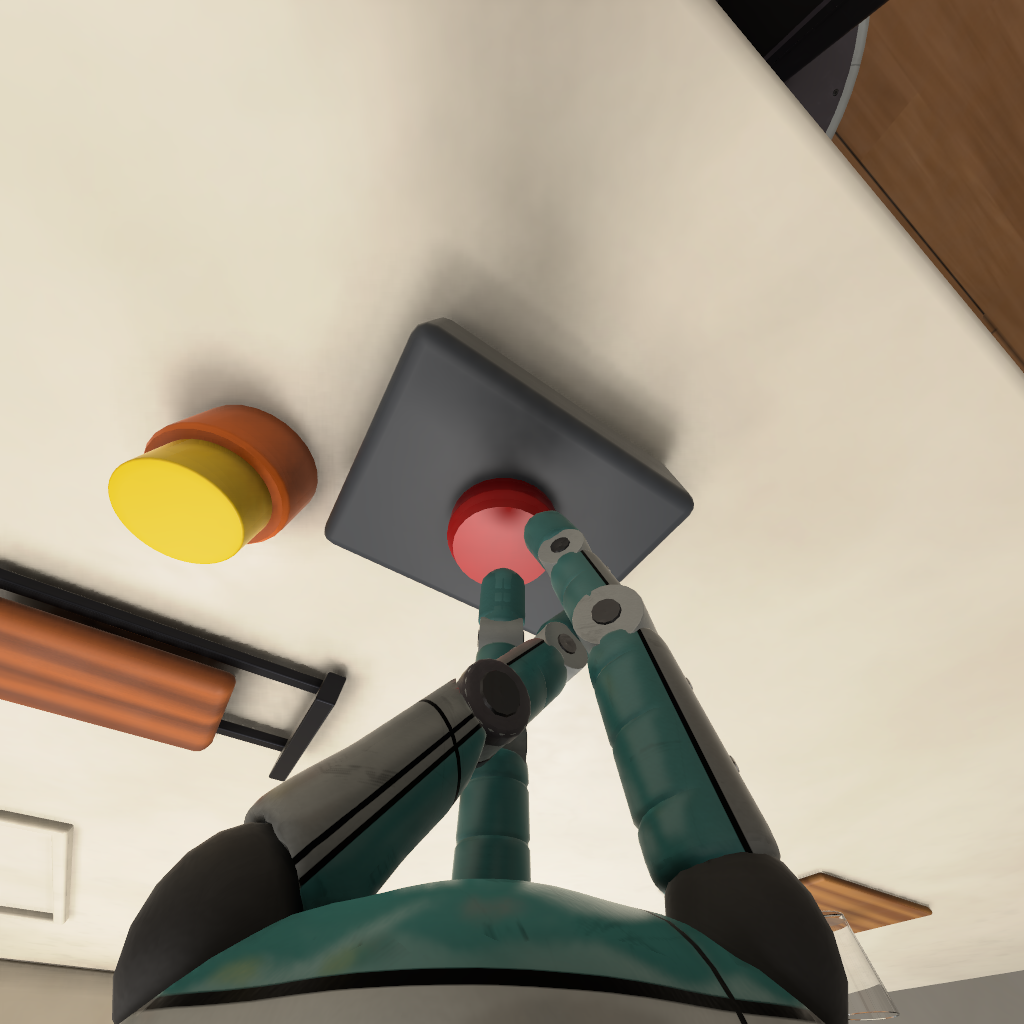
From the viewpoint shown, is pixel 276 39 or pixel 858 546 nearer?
pixel 276 39

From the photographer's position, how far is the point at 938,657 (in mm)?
299

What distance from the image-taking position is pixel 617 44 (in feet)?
0.433

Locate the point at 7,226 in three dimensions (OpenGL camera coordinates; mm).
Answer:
(-220, 124, -160)

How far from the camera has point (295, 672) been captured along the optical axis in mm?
303

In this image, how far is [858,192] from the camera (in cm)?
15.3

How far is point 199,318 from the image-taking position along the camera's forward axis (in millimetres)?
177

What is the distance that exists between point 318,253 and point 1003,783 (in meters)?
0.793

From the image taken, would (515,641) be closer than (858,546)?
Yes

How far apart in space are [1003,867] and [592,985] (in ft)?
3.271

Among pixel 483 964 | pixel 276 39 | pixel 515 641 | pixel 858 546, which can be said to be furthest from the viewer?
pixel 858 546

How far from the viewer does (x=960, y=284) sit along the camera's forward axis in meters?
0.945

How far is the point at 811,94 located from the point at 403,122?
0.893m

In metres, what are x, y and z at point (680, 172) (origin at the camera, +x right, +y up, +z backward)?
(0.069, 0.138, -0.149)

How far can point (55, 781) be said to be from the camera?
417mm

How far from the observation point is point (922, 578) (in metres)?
0.257

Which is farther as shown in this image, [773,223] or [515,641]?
[773,223]

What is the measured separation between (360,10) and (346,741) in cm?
48.7

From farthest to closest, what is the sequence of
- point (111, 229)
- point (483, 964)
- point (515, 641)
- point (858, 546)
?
point (858, 546) → point (111, 229) → point (515, 641) → point (483, 964)

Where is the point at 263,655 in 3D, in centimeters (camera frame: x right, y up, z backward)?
(-20.6, -11.9, -30.4)

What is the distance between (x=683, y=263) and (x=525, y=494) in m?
0.127

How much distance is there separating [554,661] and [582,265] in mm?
168

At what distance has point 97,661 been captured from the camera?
0.255 m
